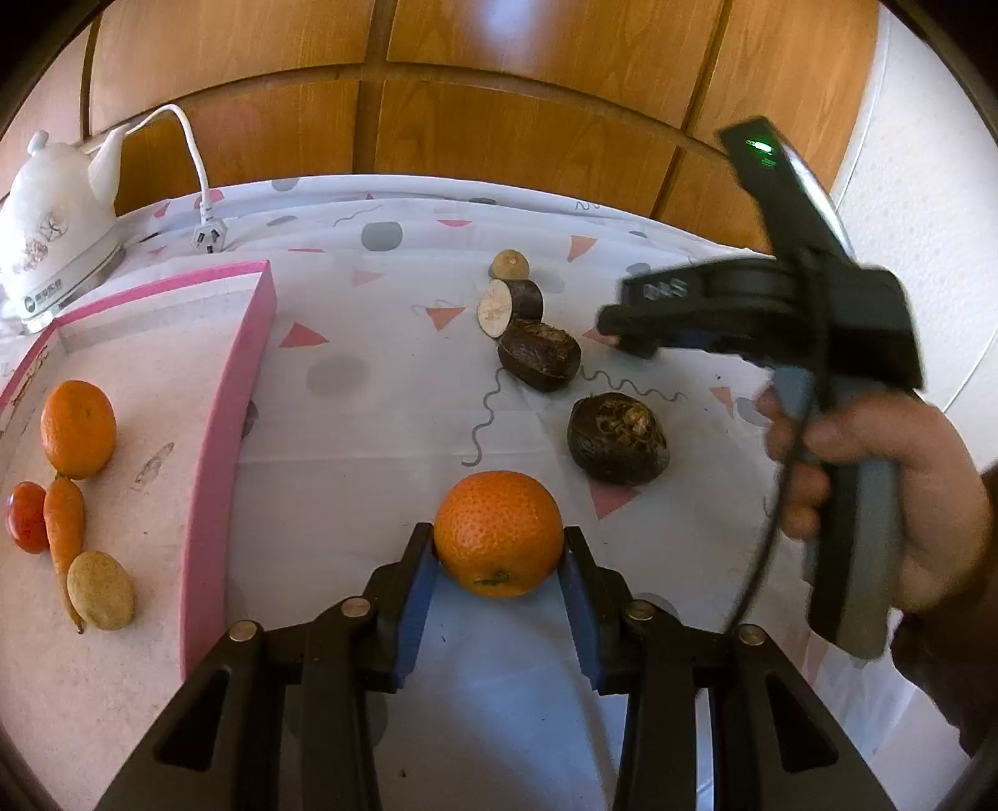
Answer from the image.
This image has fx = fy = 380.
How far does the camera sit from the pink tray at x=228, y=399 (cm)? Approx. 11.1cm.
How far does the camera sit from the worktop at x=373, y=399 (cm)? Approx. 15.9cm.
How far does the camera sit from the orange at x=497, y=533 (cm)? Approx. 9.9cm.
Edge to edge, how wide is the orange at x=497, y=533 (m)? Approx. 0.038m.
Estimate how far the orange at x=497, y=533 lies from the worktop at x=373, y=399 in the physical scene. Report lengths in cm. Approx. 9.0cm.
